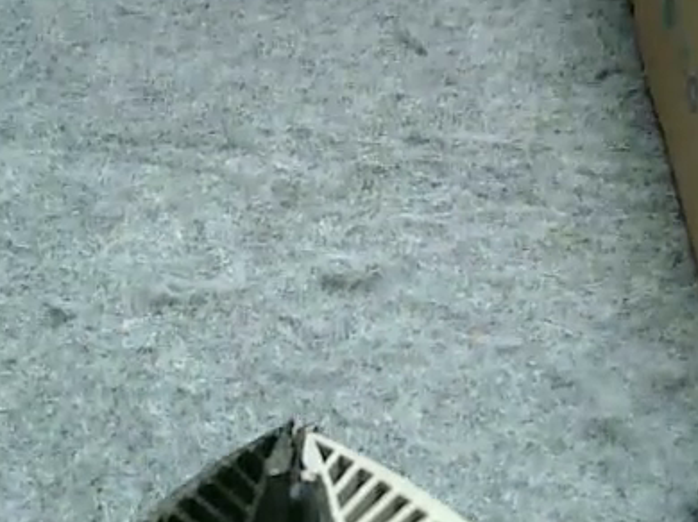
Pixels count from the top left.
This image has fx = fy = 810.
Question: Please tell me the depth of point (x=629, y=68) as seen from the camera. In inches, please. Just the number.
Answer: 8.2

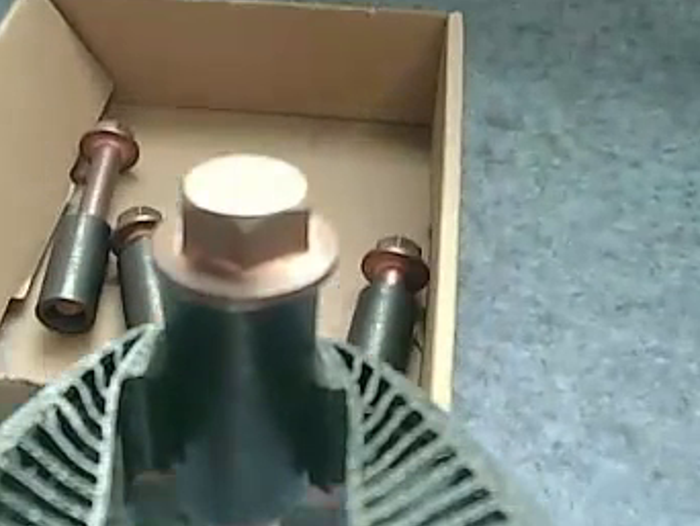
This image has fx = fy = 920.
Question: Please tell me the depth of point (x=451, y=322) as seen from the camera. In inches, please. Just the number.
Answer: 8.7

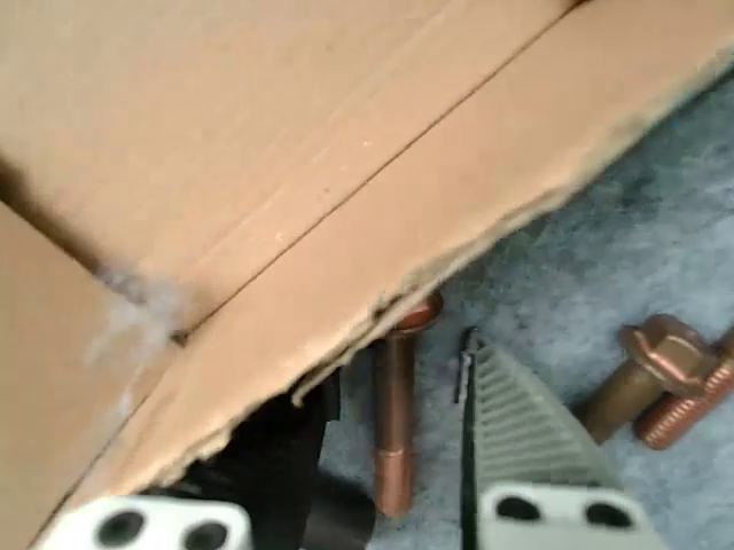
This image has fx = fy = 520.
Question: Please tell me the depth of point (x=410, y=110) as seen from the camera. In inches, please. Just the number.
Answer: 3.8

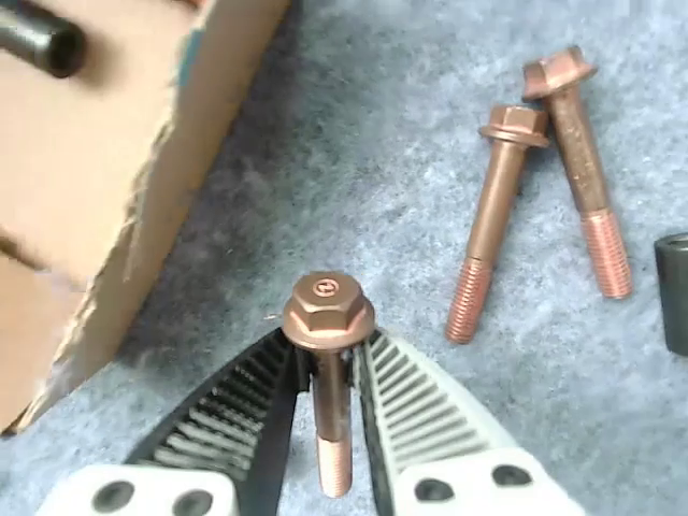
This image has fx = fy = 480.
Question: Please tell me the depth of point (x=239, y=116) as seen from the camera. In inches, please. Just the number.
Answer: 6.0

